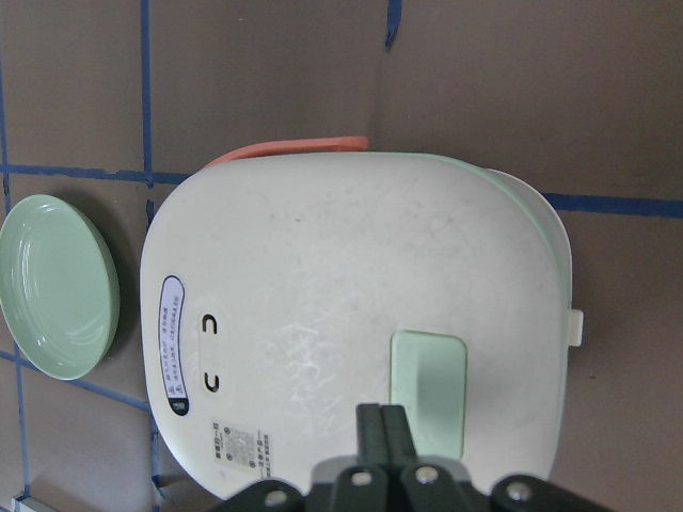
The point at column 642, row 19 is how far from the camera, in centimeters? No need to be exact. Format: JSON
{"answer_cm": 28}

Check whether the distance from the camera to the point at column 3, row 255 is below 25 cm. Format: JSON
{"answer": false}

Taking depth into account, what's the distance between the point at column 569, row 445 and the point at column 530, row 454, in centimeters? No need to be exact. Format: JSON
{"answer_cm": 17}

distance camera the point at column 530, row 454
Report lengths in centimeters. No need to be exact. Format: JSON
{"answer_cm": 18}

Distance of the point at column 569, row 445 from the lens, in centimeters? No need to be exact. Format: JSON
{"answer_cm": 33}

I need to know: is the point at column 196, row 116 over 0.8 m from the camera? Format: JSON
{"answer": false}

